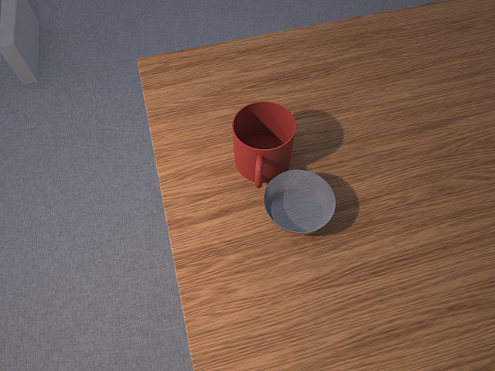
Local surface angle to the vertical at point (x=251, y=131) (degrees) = 1
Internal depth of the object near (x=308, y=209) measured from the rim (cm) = 2.9
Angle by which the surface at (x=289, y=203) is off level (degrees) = 0
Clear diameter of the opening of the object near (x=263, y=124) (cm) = 8.1
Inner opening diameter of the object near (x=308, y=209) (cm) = 9.0
